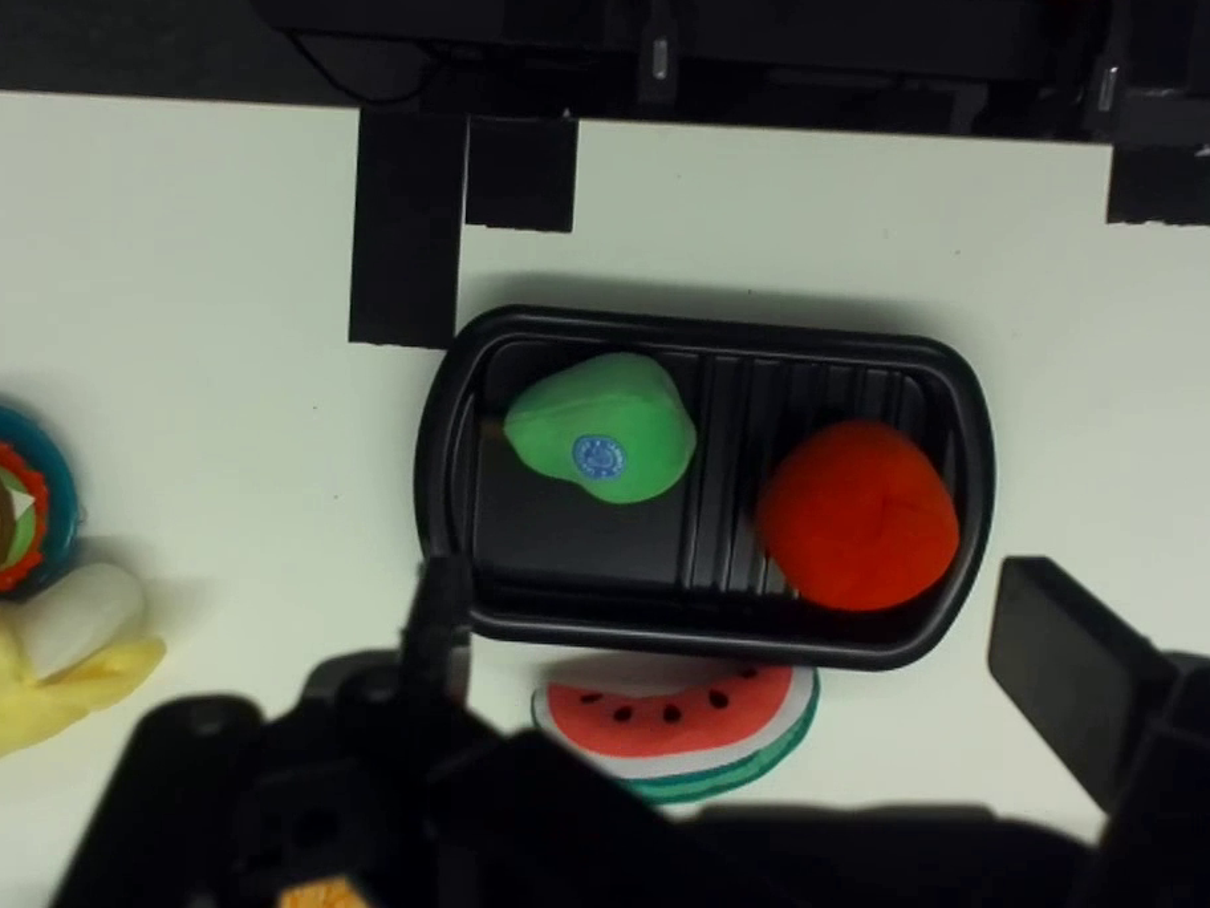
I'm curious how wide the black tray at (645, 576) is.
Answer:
5.9 inches
